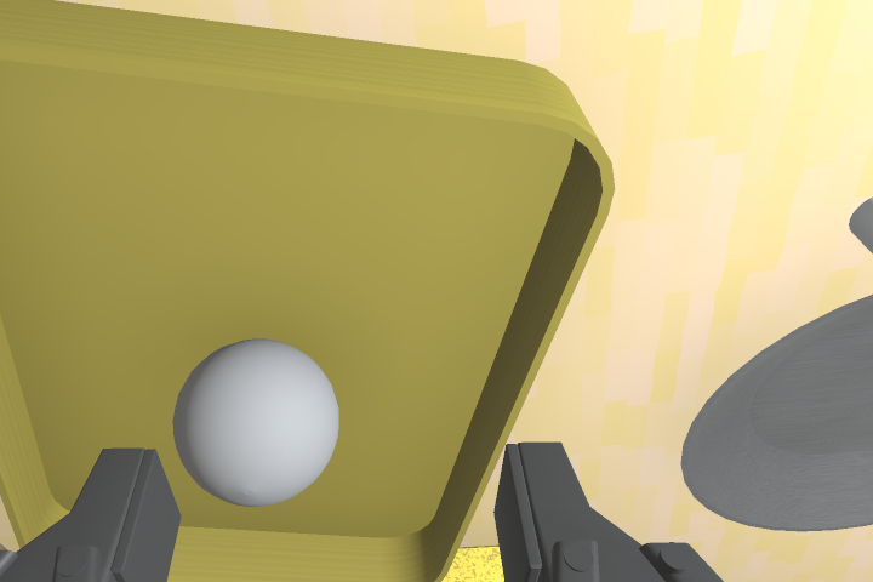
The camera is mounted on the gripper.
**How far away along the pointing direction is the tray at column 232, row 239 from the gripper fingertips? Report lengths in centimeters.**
Looks like 13.1 centimeters.

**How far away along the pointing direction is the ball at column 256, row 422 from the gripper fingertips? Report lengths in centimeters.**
Looks like 7.7 centimeters.

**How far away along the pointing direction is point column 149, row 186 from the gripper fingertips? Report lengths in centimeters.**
Looks like 13.1 centimeters.

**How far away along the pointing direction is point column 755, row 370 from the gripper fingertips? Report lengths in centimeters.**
Looks like 12.6 centimeters.

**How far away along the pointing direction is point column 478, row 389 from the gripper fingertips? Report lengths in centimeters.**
Looks like 13.3 centimeters.

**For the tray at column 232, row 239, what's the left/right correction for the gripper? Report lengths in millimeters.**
Around 44 millimeters left.

